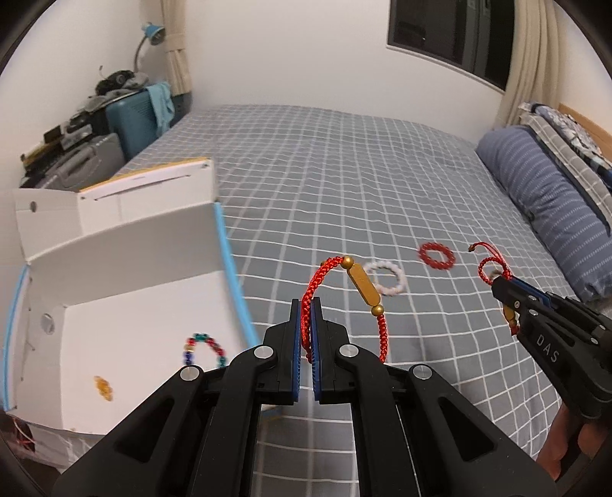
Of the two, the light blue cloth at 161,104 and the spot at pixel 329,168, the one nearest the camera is the spot at pixel 329,168.
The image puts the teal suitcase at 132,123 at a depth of 64.0 cm.
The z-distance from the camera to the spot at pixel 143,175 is 39.2 cm.
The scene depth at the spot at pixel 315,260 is 36.4 cm.
